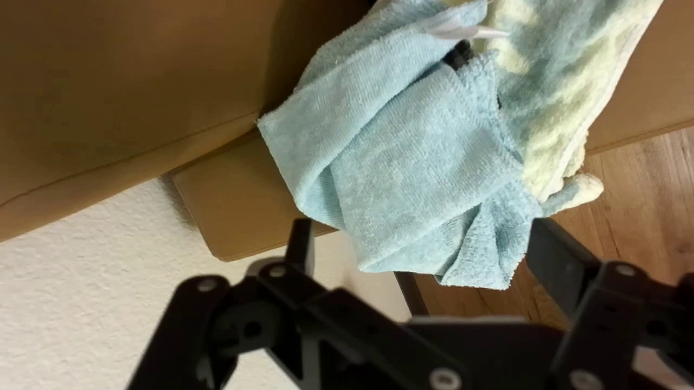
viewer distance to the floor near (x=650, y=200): 911 mm
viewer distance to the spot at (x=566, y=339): 80 mm
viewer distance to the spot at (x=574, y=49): 221 mm
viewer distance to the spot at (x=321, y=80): 239 mm
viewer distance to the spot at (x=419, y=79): 231 mm
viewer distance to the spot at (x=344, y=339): 83 mm
